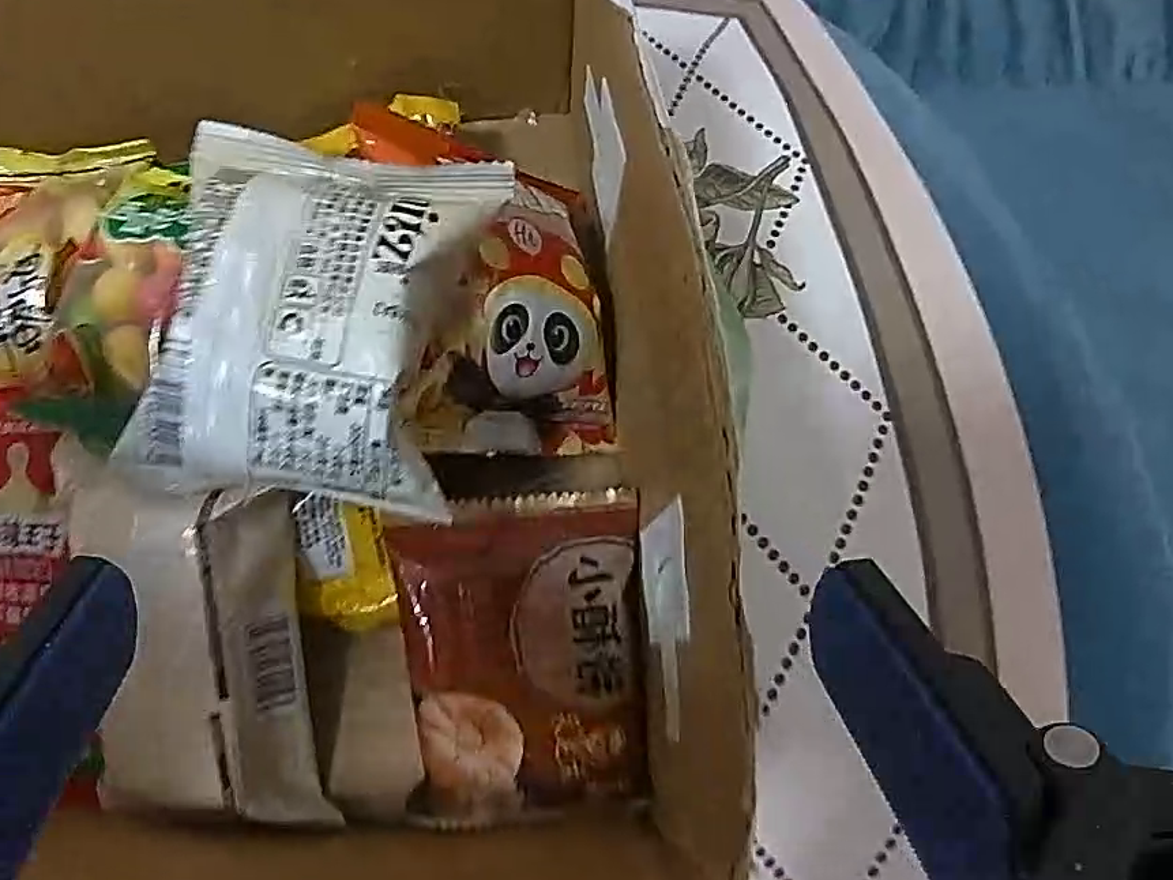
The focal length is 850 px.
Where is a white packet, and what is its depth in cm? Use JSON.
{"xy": [314, 330], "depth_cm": 17.2}
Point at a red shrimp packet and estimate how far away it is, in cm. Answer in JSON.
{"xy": [545, 657], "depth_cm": 19.7}
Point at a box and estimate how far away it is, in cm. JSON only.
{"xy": [706, 624], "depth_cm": 14.3}
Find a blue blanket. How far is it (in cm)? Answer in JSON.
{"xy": [1158, 357], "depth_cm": 53.5}
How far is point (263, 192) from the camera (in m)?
0.19
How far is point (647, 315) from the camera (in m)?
0.19
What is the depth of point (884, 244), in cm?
26.5
